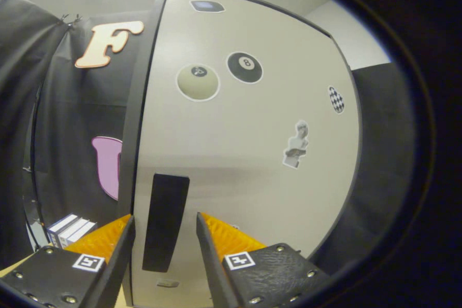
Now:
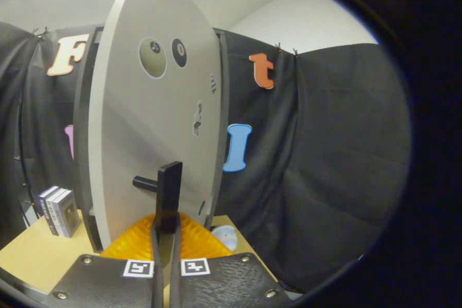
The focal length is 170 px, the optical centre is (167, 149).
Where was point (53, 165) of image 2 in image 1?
[72, 184]
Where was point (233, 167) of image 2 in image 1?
hidden
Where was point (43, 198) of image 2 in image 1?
[54, 232]
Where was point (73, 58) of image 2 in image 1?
[111, 48]
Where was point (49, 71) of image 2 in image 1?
[77, 63]
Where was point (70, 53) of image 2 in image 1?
[107, 41]
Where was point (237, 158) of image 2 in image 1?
hidden
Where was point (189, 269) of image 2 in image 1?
on the gripper
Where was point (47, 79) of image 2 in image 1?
[74, 73]
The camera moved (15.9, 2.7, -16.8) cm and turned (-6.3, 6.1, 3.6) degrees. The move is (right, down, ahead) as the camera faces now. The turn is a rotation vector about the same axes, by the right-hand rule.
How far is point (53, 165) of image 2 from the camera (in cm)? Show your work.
Match in image 1: (72, 184)
Lens distortion: too large to triangulate
Depth by eye ≈ 76.8 cm
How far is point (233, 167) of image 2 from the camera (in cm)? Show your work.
Match in image 1: hidden, so can't triangulate
Depth by eye ≈ 103.4 cm
